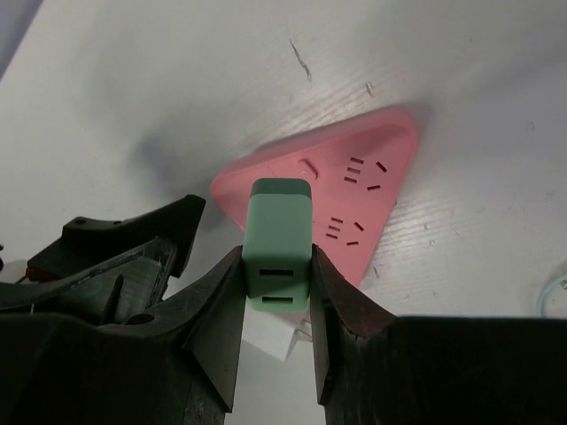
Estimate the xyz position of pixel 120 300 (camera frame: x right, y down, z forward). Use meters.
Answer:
(-0.101, 0.053, 0.205)

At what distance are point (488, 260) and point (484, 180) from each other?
0.181 ft

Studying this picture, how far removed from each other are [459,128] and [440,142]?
1.3cm

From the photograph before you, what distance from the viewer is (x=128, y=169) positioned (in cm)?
33.8

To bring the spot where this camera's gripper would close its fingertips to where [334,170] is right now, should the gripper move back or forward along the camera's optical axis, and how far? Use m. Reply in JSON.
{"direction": "forward", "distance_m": 0.057}

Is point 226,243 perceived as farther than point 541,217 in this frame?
Yes

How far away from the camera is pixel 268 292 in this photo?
11.5 centimetres

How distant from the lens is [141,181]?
0.337 meters

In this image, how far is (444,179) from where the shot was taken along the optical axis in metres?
0.214

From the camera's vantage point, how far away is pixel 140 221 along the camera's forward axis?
0.267 meters

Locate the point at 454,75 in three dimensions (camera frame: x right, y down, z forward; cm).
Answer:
(9.0, -7.4, 18.9)

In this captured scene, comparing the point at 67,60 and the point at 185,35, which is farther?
the point at 67,60

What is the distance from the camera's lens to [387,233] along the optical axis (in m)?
0.246

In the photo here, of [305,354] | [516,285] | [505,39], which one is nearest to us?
[305,354]

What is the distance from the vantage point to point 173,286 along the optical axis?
385mm

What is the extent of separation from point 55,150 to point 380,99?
1.166 ft

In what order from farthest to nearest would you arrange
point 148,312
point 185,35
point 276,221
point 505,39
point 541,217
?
point 185,35 → point 541,217 → point 505,39 → point 276,221 → point 148,312

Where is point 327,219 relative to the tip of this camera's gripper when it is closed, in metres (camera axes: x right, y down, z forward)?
(0.029, -0.013, 0.074)

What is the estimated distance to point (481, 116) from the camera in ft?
0.628

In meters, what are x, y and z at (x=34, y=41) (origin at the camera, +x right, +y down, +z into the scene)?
(-0.238, -0.158, 0.321)

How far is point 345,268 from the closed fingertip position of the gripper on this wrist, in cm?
10.0

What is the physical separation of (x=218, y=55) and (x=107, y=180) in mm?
196

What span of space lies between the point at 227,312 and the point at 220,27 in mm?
219

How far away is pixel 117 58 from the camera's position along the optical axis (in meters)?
0.287

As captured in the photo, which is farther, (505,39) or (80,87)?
(80,87)

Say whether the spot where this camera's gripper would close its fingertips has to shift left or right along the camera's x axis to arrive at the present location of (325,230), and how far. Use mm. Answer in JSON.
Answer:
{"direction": "right", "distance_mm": 28}
